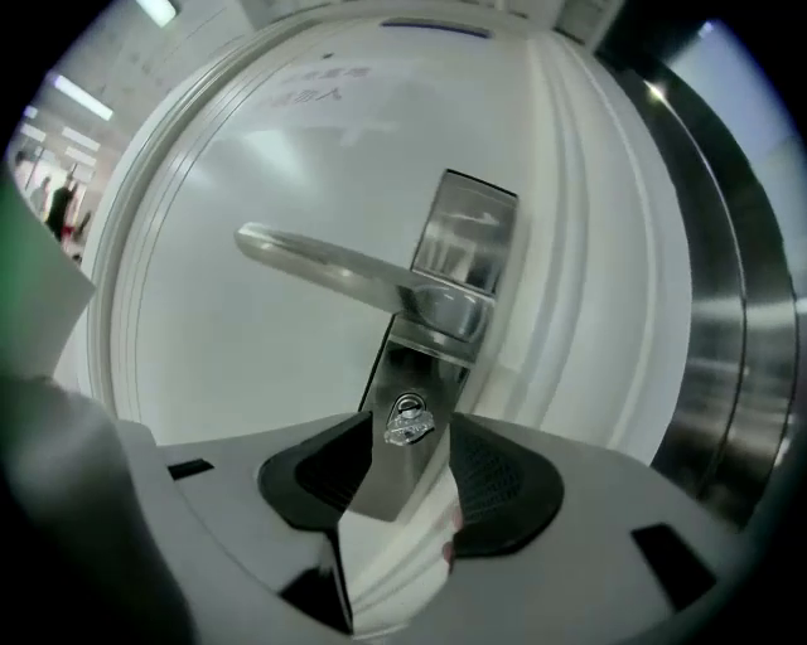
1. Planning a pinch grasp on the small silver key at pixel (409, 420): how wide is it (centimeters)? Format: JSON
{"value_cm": 3.6}
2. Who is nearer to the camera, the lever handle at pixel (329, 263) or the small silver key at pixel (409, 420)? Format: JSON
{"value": "lever handle"}
